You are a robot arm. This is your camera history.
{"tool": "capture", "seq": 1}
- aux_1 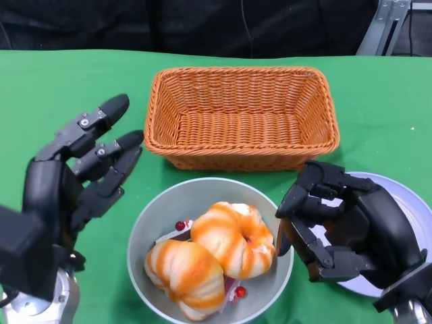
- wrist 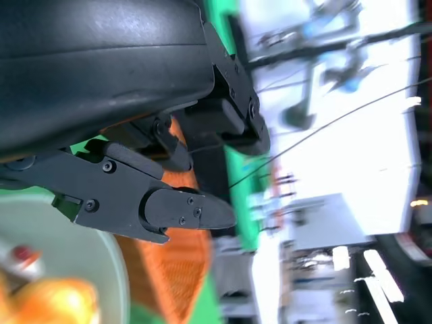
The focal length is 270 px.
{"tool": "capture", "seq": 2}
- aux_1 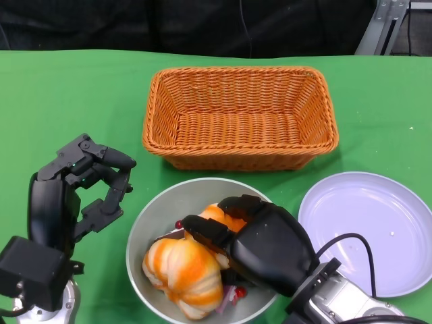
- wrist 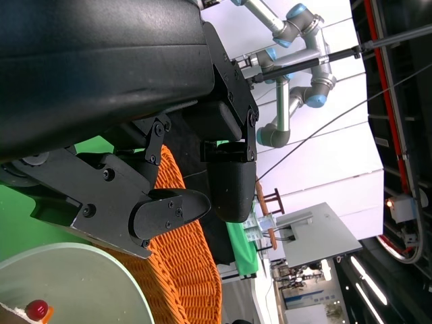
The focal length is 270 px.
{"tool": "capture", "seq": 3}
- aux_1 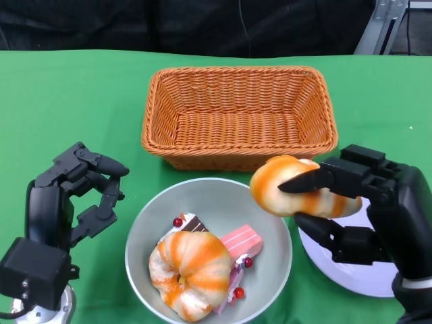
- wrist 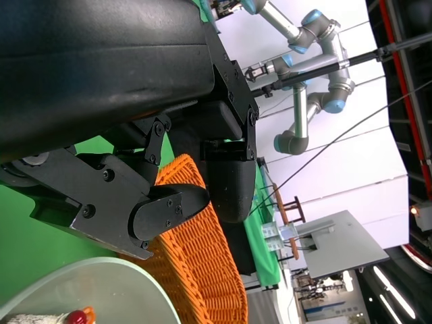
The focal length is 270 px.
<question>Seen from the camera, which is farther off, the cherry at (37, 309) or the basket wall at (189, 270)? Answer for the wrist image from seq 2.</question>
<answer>the basket wall</answer>
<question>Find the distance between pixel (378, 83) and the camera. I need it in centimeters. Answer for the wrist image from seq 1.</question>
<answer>roughly 180.6 centimeters</answer>
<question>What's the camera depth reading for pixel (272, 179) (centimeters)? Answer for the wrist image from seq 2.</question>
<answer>roughly 215.5 centimeters</answer>
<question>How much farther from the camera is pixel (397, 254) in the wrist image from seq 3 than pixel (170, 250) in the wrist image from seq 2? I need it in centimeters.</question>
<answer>496.7 centimeters</answer>
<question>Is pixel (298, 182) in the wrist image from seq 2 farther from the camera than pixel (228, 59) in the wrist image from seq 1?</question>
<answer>yes</answer>
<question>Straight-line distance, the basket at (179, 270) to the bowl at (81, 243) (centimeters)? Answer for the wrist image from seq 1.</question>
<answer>roughly 26.3 centimeters</answer>
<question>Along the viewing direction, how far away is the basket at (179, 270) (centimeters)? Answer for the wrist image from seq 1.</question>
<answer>roughly 47.8 centimeters</answer>
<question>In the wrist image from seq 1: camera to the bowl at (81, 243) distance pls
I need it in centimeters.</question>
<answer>roughly 25.0 centimeters</answer>
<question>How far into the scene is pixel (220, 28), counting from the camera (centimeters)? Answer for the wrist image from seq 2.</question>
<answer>roughly 183.4 centimeters</answer>
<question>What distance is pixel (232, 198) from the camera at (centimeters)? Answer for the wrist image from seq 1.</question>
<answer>roughly 97.6 centimeters</answer>
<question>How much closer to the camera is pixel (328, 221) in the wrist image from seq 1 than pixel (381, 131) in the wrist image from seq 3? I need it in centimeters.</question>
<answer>55.9 centimeters</answer>
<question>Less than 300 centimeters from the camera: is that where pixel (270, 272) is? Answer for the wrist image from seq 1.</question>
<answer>yes</answer>
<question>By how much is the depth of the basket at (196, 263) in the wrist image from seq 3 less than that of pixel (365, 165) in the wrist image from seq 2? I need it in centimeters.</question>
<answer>158.8 centimeters</answer>
